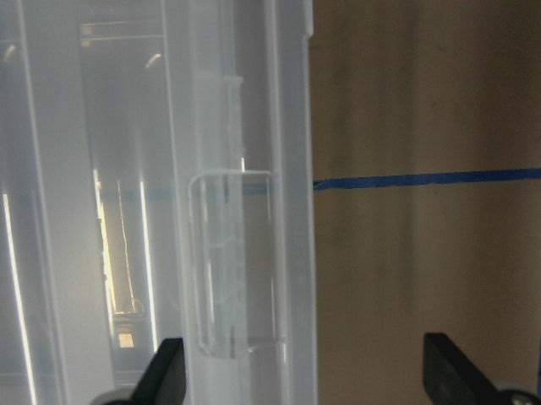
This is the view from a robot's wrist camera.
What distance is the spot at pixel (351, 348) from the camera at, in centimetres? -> Around 38.1 centimetres.
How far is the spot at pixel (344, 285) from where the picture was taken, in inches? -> Approximately 14.6 inches.
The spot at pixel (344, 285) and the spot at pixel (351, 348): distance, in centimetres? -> Roughly 6.4 centimetres.
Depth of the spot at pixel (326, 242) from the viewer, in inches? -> Roughly 14.4 inches.
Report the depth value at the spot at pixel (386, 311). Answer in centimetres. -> The camera is 37.6 centimetres from the spot at pixel (386, 311).
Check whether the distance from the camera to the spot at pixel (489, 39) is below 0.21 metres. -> no
